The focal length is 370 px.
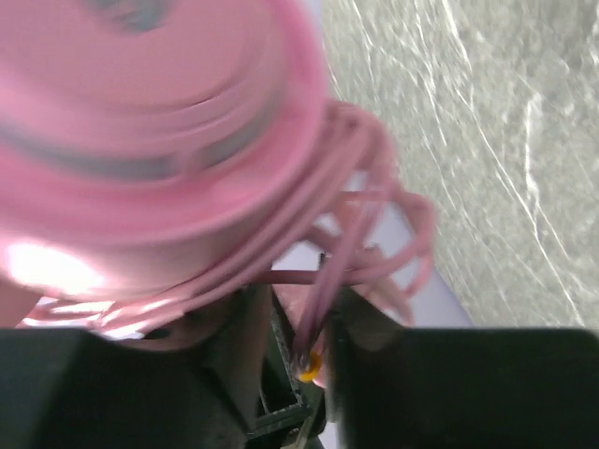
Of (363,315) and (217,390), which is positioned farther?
(363,315)

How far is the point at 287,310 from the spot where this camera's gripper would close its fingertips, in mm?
70

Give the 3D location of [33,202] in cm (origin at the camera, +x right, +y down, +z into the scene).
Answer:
(-6.0, -0.4, 7.9)

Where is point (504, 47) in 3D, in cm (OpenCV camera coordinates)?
(16.1, -14.3, 29.8)

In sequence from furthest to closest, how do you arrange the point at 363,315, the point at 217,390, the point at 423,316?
the point at 423,316 → the point at 363,315 → the point at 217,390

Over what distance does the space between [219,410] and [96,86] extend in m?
0.07

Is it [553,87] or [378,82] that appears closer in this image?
[553,87]

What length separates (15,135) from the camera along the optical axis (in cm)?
7.7

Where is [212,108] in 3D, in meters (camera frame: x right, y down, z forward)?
(-0.022, -0.027, 0.087)

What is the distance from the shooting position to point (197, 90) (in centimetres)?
8.6

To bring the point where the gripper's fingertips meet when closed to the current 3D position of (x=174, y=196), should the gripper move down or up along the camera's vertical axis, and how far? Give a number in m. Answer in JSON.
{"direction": "up", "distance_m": 0.024}

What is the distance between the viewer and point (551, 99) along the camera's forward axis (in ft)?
0.92

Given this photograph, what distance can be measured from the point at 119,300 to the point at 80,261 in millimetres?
20

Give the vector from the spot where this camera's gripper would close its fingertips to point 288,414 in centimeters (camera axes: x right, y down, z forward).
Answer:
(-0.4, 8.4, 4.5)

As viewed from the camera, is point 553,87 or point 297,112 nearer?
point 297,112

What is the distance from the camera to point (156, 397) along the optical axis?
0.163ft

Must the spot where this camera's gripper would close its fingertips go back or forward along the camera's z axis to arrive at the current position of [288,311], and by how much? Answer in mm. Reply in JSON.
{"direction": "forward", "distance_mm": 62}

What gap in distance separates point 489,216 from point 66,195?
1.494 feet

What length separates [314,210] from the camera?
99 mm

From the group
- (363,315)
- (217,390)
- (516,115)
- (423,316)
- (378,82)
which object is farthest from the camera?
(423,316)

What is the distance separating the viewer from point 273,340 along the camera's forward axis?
21.1cm

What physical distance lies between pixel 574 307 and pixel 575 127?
0.675 feet

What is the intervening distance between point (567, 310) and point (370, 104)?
0.41 metres

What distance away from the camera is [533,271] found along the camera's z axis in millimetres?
417

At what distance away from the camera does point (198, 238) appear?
3.40 inches

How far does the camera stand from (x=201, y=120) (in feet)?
0.28

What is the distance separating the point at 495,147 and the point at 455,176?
0.10 meters
